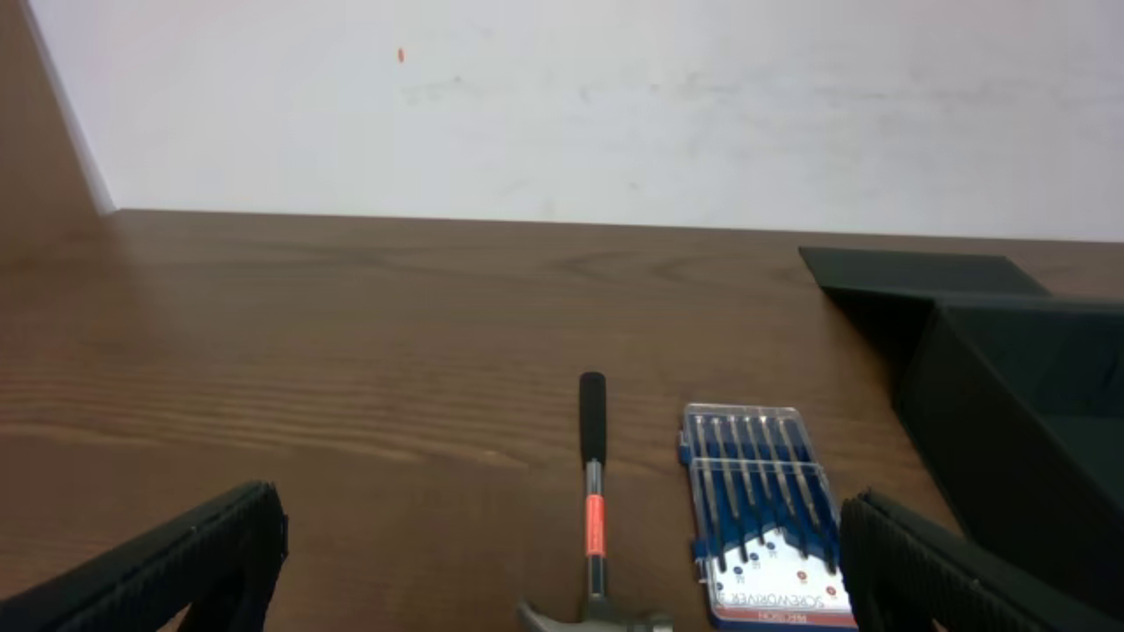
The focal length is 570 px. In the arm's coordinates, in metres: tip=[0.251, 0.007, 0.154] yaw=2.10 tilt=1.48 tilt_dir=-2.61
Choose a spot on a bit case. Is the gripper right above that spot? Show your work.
Bit case: pixel (766, 517)
Where the gripper would land: below the picture
Error right in the picture ≈ 0.102 m
Error up in the picture ≈ 0.128 m
Picture right, in the arm's axes = (cos(yaw), sin(yaw)) = (cos(2.10), sin(2.10)) = (-0.505, 0.863)
Picture up, in the arm's axes = (-sin(yaw), cos(yaw)) = (-0.863, -0.505)
Move = error right × picture right + error up × picture up = 0.102 × (-0.505, 0.863) + 0.128 × (-0.863, -0.505) = (-0.162, 0.023) m
Target = tip + move = (0.251, 0.007) + (-0.162, 0.023) = (0.089, 0.030) m
Length of the move = √((-0.162)² + 0.023²) = 0.164 m
Lined up (within 0.02 m)? 0.164 ≥ 0.02, so no
